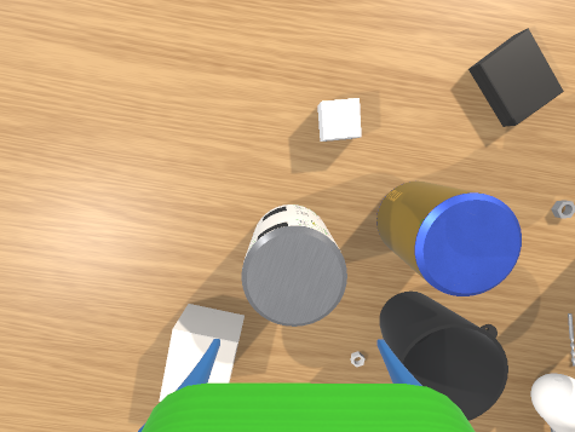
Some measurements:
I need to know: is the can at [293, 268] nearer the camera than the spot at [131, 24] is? yes
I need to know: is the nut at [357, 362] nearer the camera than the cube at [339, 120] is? no
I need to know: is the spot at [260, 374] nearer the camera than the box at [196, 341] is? no
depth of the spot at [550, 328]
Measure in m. about 0.372m
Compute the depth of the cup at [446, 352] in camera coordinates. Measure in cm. about 33.9cm
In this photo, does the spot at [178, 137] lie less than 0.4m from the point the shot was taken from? yes
